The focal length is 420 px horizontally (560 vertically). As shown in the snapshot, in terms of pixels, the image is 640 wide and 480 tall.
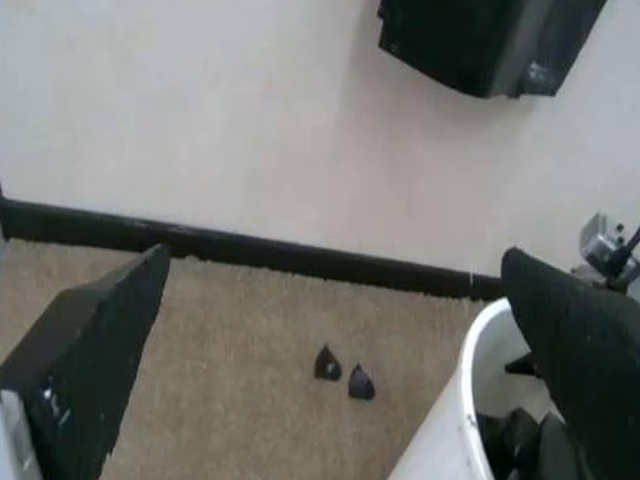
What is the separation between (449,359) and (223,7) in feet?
1.87

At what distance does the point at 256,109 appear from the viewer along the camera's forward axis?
55.9 centimetres

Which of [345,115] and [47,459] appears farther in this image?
[345,115]

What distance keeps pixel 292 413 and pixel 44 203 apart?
0.43 meters

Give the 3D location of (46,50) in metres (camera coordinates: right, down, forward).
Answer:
(-0.319, -0.166, 0.476)

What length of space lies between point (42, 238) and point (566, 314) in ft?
2.32

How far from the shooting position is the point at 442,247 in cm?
76.7

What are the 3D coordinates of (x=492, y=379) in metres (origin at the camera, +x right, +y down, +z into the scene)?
(0.207, 0.125, 0.505)

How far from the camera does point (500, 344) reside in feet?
1.54

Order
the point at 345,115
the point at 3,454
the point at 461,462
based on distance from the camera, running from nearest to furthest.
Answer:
the point at 3,454 < the point at 461,462 < the point at 345,115

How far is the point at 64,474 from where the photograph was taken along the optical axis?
0.07 metres

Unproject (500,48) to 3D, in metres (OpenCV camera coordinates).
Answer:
(0.187, -0.149, 0.445)

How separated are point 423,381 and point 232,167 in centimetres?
41.4

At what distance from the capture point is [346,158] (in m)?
0.62

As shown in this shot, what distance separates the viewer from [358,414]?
2.112ft

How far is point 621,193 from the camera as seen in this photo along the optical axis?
744 mm

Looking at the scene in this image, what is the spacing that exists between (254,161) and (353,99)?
0.508 ft

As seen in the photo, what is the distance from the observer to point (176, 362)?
58.9cm

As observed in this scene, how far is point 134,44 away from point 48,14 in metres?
0.09

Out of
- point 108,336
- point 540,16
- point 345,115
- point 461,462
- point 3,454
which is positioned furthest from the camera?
point 345,115

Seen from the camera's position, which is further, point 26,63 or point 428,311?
point 428,311

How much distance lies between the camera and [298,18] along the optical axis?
496 millimetres

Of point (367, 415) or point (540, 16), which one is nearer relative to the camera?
point (540, 16)
